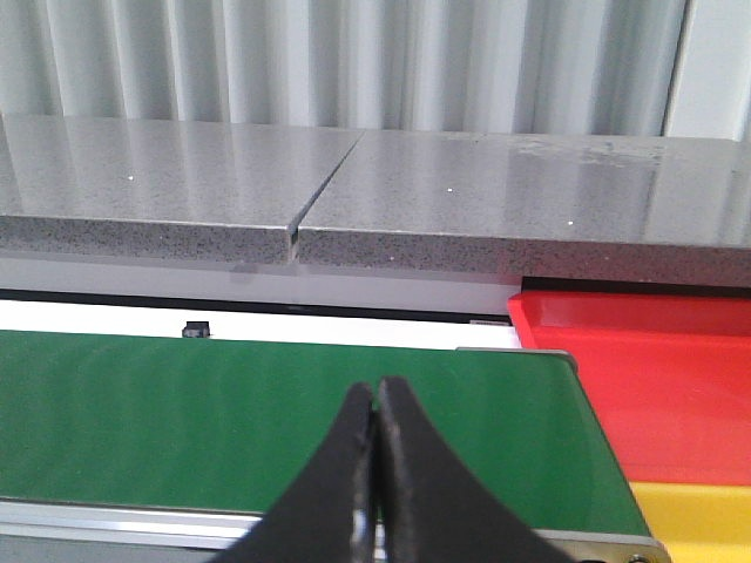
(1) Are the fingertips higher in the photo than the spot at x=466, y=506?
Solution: yes
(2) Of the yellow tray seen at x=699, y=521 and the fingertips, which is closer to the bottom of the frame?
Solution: the yellow tray seen at x=699, y=521
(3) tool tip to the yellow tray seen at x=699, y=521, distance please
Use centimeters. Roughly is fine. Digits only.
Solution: 30
